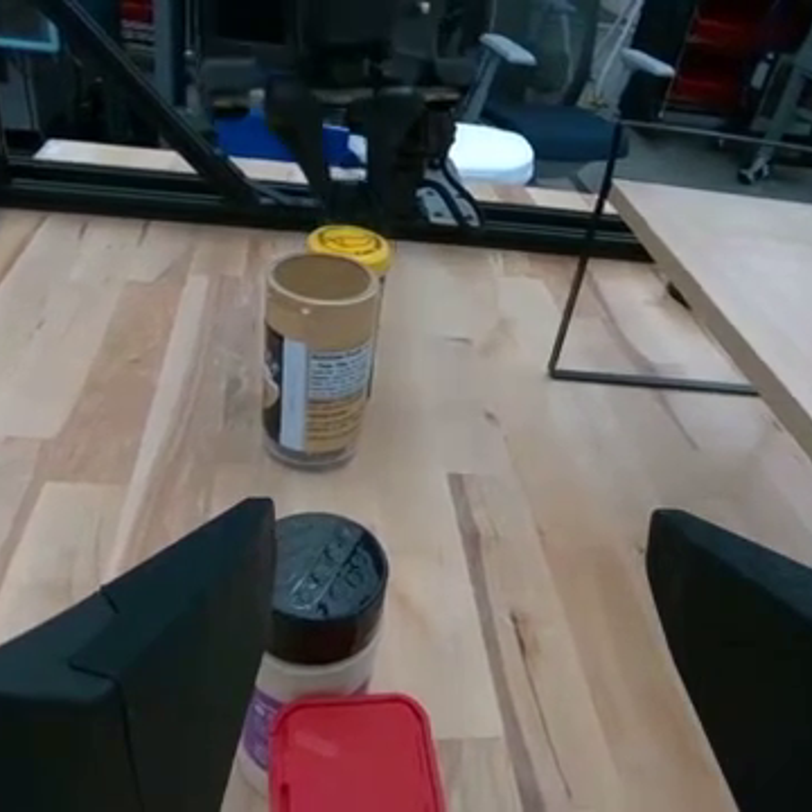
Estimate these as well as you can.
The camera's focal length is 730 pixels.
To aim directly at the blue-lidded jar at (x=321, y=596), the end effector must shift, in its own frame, down.
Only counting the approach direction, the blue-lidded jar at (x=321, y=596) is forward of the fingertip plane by 87 mm.
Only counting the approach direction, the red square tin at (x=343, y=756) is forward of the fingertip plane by 65 mm.
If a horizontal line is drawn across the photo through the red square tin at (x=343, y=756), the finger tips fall above it.
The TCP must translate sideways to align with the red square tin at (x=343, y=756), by 26 mm left.
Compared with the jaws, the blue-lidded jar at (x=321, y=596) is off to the left.
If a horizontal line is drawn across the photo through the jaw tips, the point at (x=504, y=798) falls below it.
